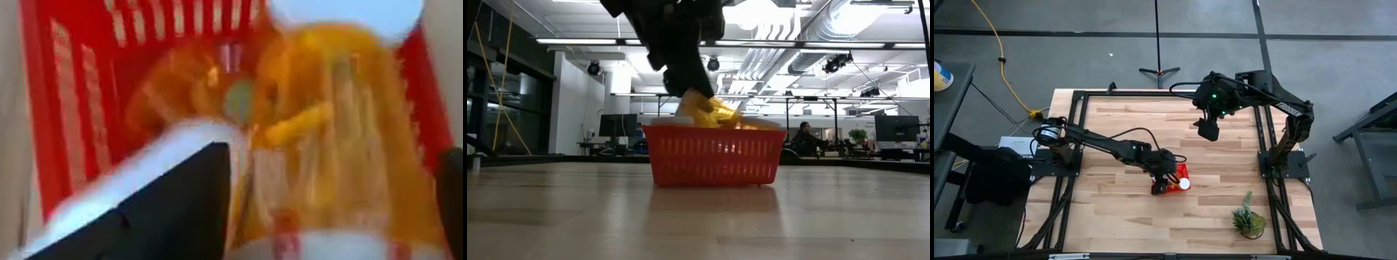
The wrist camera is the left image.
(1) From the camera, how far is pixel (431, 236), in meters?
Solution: I'd estimate 0.096 meters.
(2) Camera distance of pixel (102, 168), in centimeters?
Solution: Its depth is about 15.8 centimeters.
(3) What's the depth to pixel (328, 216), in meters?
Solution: Estimated at 0.091 meters.
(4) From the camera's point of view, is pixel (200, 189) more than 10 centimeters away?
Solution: no
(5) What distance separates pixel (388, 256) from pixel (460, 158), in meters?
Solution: 0.024 meters
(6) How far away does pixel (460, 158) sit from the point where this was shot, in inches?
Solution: About 3.8 inches.
